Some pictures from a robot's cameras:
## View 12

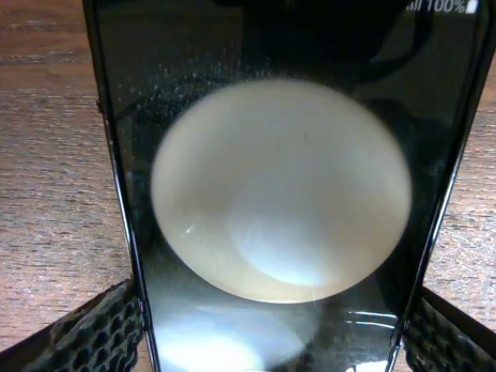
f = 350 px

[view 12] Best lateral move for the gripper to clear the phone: left.
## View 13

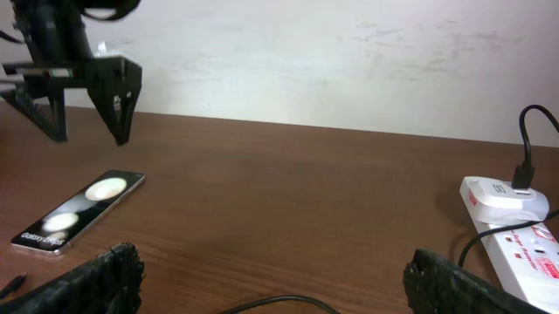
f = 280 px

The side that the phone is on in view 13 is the left.
